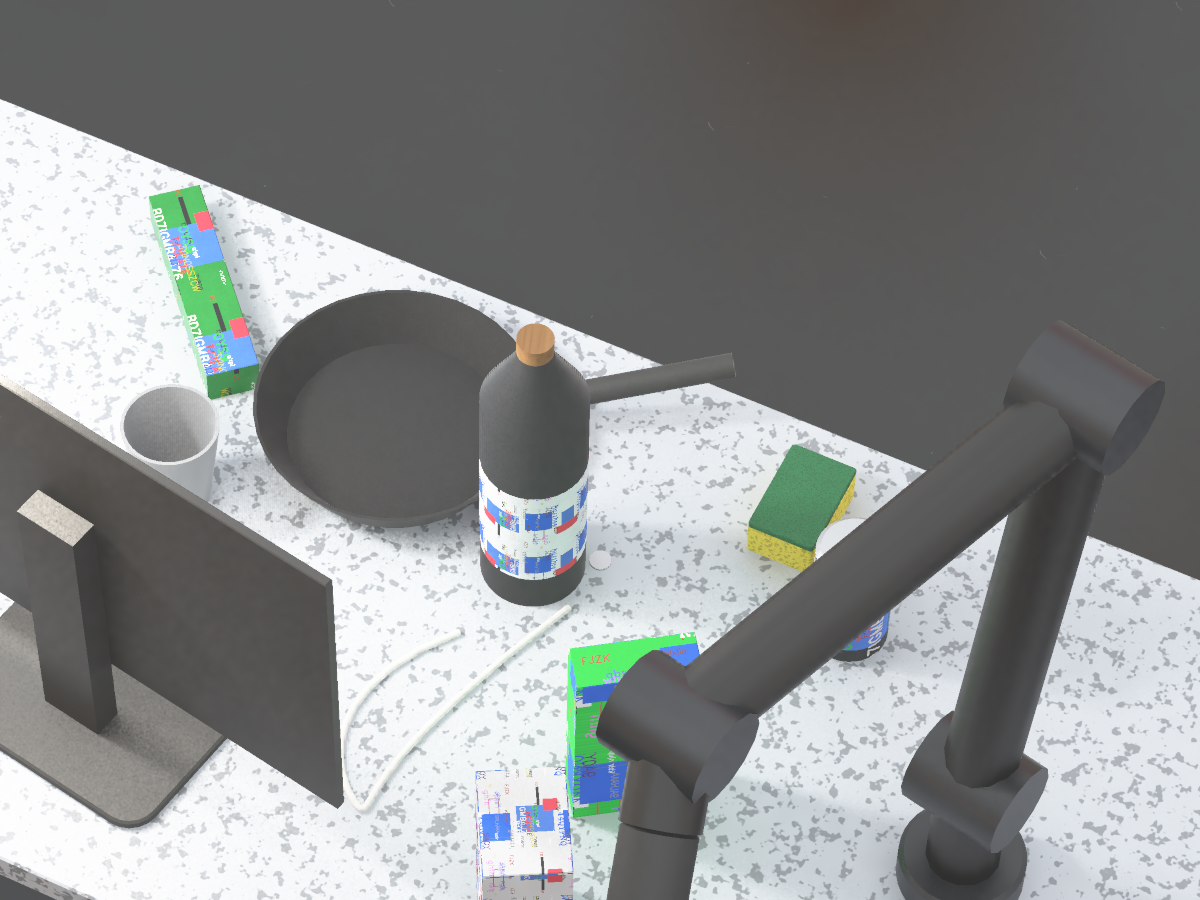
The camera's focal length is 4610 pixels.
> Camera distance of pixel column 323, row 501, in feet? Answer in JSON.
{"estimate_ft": 13}
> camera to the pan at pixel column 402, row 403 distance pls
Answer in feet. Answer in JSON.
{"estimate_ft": 13}
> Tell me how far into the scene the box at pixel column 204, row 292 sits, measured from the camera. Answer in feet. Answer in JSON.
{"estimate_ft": 13}
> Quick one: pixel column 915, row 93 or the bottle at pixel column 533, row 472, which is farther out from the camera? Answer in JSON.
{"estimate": "pixel column 915, row 93"}
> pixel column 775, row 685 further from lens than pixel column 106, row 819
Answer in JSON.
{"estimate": false}
